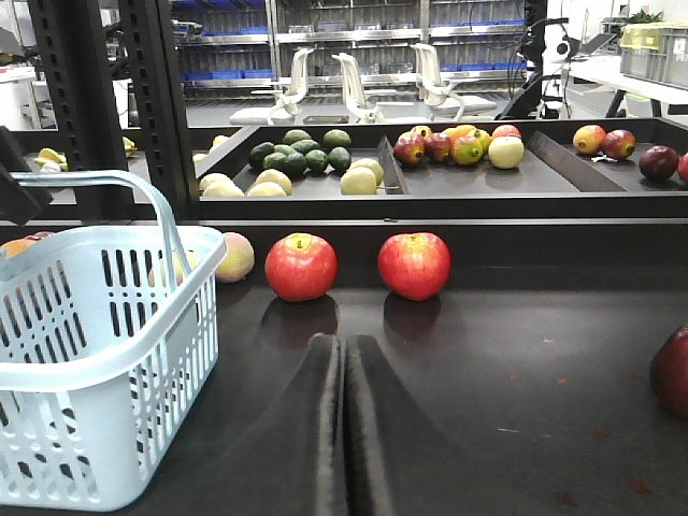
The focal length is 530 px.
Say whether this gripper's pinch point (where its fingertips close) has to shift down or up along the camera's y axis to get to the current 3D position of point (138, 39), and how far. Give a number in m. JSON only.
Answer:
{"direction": "up", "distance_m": 0.323}

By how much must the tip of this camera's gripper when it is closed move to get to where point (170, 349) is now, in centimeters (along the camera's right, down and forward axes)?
(-14.2, 5.9, 32.4)

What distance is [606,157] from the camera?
4.430 ft

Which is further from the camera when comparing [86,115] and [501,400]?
[86,115]

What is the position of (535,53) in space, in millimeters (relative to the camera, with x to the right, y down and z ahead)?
(796, -779, 2192)

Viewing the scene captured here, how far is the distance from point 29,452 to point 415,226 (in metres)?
0.562

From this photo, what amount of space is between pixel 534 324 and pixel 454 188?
56.1 centimetres

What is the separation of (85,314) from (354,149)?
107.9cm

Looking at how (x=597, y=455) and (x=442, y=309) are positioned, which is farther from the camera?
(x=442, y=309)

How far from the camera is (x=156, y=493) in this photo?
43.7 centimetres

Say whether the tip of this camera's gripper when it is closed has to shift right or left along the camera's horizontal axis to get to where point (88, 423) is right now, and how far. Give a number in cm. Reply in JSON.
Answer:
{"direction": "left", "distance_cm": 17.3}

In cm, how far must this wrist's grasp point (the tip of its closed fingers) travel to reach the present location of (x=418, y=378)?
46.8

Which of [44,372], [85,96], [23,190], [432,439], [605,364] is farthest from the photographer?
[85,96]

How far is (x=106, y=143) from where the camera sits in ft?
2.864

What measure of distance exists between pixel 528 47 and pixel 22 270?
2184mm

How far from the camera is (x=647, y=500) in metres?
0.413

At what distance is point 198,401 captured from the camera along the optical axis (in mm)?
544

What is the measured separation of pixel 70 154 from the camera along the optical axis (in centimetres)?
84.8

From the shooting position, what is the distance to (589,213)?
88.8 cm

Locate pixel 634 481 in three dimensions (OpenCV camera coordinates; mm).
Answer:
(236, 191, 431)

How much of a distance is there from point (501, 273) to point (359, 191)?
35.1 cm

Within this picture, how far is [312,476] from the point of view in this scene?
0.216 feet

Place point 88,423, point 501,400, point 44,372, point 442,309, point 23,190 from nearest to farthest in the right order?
point 44,372
point 88,423
point 23,190
point 501,400
point 442,309

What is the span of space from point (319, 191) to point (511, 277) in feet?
1.732

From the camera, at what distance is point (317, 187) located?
1.215 meters

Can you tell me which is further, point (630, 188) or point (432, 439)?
point (630, 188)

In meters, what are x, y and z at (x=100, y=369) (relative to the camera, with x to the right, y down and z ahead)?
(-0.154, 0.081, 0.344)
